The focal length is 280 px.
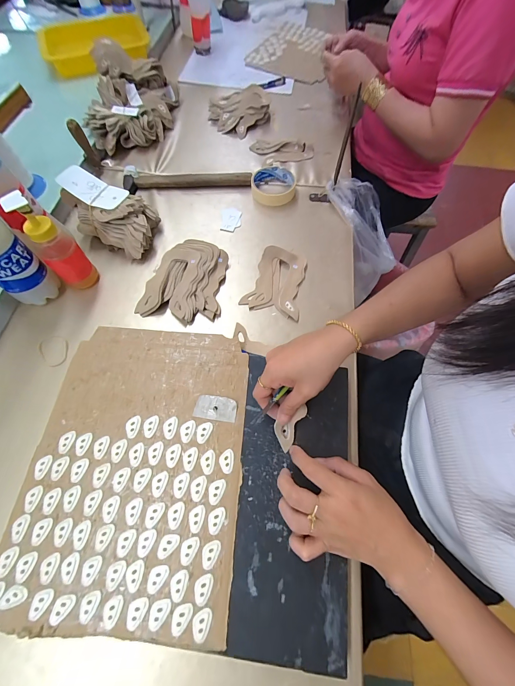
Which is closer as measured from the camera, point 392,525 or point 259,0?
point 392,525

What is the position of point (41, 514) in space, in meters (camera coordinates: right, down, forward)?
(-0.232, 0.185, 0.300)

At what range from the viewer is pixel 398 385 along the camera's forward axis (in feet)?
1.362

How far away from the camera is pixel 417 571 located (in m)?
0.249

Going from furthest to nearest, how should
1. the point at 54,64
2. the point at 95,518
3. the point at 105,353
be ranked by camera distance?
the point at 54,64, the point at 105,353, the point at 95,518

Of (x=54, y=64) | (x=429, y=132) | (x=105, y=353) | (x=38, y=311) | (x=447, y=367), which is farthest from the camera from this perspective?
(x=54, y=64)

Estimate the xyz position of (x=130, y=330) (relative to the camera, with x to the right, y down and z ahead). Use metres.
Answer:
(-0.181, -0.017, 0.398)

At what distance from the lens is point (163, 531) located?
0.297m

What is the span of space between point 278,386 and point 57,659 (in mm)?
343

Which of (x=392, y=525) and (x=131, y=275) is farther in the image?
(x=131, y=275)

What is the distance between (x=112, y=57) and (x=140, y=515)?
83.1 centimetres

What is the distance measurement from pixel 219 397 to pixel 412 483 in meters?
0.251

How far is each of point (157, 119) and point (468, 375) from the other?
74.9cm

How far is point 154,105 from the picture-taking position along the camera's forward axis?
23.68 inches

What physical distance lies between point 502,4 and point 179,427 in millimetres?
767

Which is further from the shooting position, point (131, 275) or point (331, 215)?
point (331, 215)

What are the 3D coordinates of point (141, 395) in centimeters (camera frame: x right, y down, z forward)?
(-14.7, 6.7, 35.7)

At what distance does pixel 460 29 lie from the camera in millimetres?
459

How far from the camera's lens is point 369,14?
159.8 cm

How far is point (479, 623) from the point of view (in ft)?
0.746

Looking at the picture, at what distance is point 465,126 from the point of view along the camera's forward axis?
54.4 cm

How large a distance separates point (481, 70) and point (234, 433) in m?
0.705

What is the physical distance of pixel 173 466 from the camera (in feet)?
1.056
